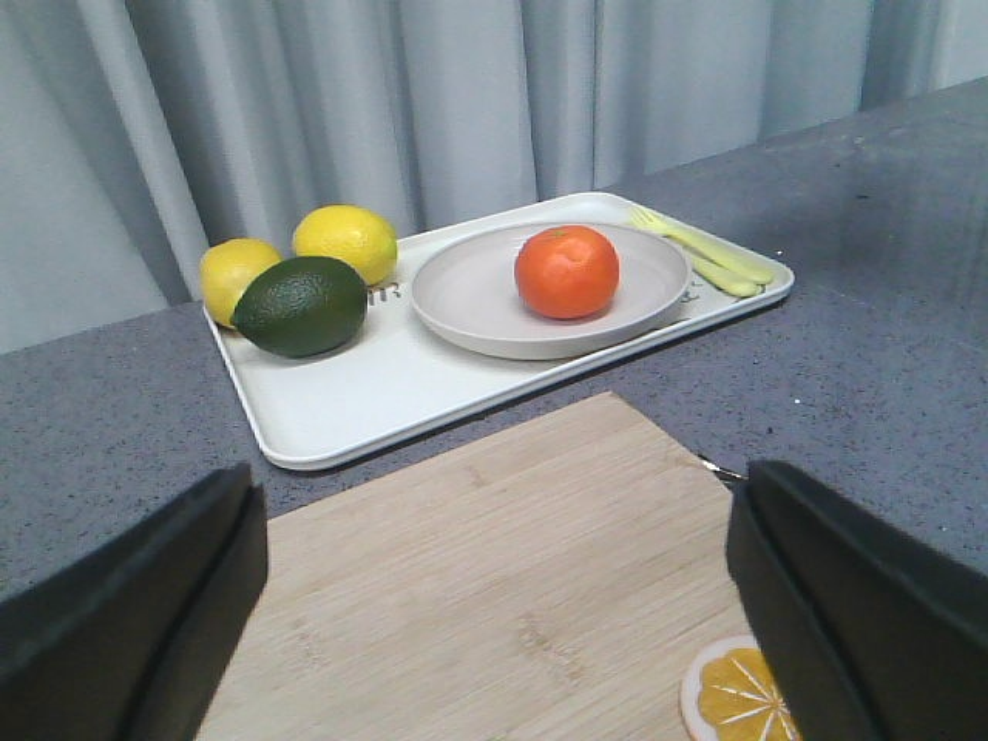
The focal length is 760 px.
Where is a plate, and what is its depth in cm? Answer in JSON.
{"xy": [465, 294], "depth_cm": 57.9}
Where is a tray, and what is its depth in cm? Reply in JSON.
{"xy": [320, 412], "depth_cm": 45.1}
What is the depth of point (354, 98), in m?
0.627
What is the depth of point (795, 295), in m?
0.533
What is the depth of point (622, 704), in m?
0.258
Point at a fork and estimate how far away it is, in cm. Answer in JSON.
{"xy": [738, 277], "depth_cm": 54.4}
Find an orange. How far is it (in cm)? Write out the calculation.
Location: (567, 266)
Opposite edges: (514, 272), (618, 272)
Apparent size = 618 - 514 = 104 px
Real size: about 6.8 cm
Distance from the camera = focal length * real size / apparent size = 760 * 6.8 / 104 = 49.7 cm
